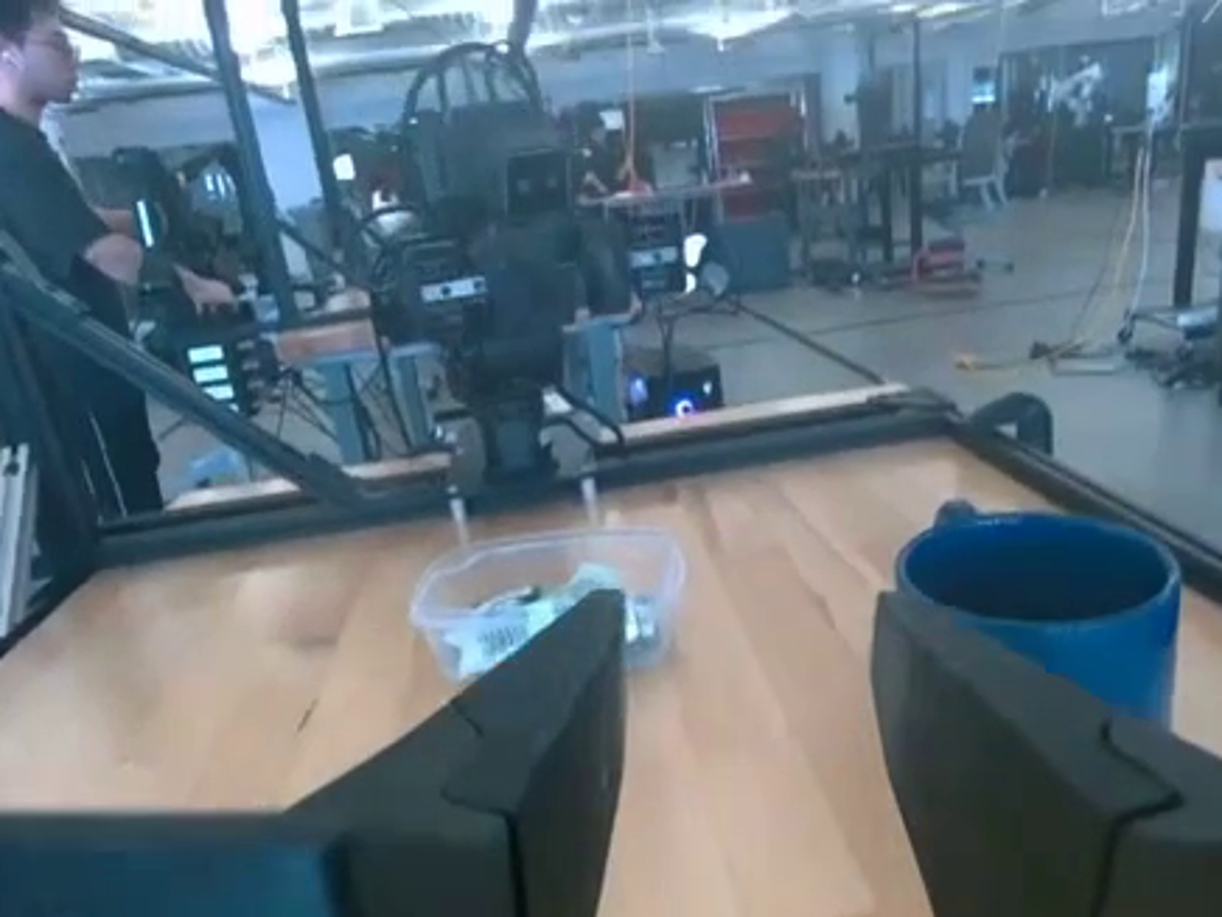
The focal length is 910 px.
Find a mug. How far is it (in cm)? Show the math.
Location: (1060, 584)
Endpoints: (936, 517), (1175, 647)
Span in the image = sqrt((1175 - 936)^2 + (647 - 517)^2) = 272 px
True span: about 10.5 cm
Depth = focal length * true span / span in the image = 910 * 10.5 / 272 = 35.1 cm
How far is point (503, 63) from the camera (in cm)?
62.0
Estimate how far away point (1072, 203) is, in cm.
437.6
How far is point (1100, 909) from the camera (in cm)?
6.1
